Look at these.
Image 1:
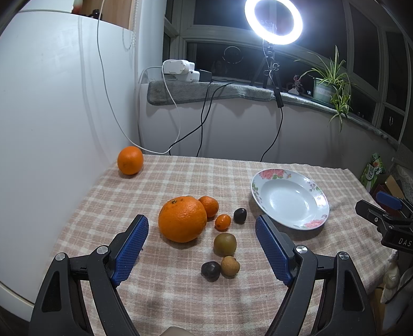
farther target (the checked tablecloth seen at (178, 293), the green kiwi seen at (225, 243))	The green kiwi
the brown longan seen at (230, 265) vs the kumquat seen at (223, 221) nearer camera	The brown longan
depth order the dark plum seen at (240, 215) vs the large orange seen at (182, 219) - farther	The dark plum
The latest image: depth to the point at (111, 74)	13.0 inches
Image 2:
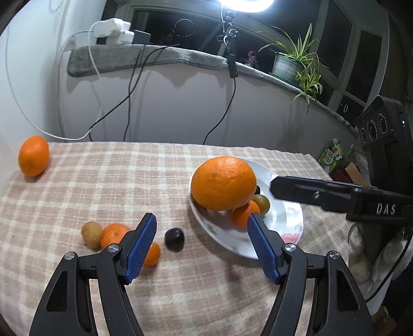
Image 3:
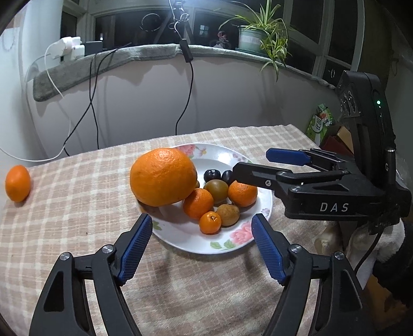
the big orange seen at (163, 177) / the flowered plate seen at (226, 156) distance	5.8 inches
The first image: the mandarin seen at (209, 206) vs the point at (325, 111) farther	The point at (325, 111)
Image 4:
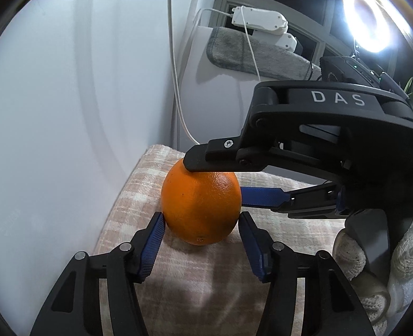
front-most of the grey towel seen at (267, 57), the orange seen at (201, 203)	The orange
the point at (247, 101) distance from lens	12.6 inches
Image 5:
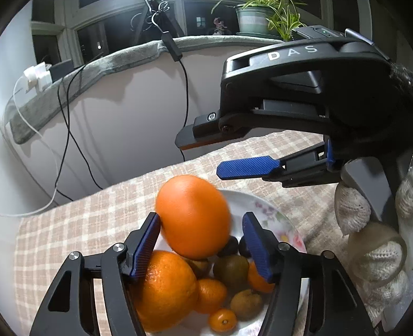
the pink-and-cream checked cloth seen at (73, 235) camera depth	6.8 inches
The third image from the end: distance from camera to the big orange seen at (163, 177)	5.6 inches
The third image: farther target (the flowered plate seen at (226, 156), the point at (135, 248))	The flowered plate seen at (226, 156)
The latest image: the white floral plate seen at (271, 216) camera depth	6.4 inches
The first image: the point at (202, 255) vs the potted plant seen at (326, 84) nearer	The point at (202, 255)
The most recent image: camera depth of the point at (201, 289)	4.1 inches
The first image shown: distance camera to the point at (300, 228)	8.7 inches
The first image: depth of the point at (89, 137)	11.6 inches
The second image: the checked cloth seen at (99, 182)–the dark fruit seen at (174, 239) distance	5.7 inches
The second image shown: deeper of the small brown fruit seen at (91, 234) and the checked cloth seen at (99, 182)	The checked cloth
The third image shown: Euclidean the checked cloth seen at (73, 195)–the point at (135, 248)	8.3 inches
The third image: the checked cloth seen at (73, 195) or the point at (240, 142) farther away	The point at (240, 142)
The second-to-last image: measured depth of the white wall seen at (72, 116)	2.7 inches
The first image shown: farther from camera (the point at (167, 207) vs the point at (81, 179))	The point at (81, 179)
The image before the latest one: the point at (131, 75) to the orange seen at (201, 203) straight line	5.2 inches
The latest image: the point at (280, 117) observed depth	2.8 inches
